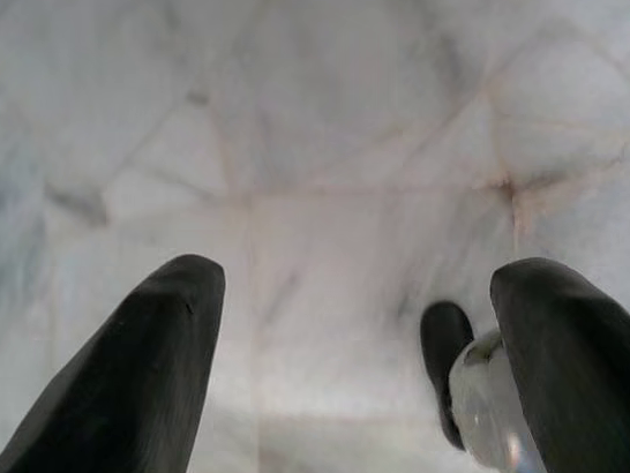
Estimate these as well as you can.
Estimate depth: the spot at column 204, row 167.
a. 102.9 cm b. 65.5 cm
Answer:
b
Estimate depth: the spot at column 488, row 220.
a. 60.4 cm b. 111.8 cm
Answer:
a
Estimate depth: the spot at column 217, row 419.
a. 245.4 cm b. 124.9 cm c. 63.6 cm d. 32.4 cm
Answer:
c
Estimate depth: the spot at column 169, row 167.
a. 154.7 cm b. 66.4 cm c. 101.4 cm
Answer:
b
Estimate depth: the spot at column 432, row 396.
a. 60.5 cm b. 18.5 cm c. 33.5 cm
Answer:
a
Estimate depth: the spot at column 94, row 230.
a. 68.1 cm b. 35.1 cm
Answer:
a
